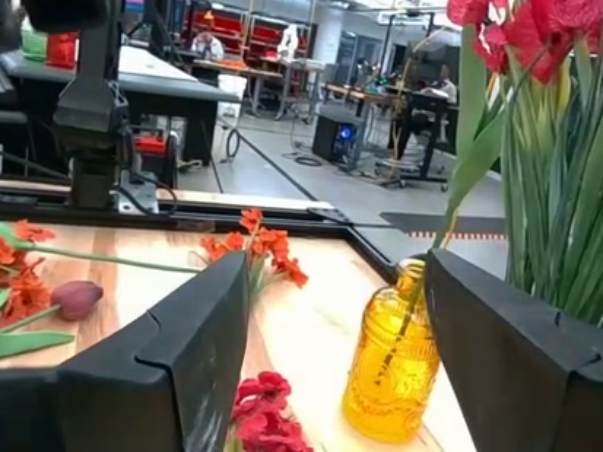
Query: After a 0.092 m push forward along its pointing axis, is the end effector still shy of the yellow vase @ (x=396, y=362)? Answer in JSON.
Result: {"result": true}
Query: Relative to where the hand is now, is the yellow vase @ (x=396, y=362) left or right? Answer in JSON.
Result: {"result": "right"}
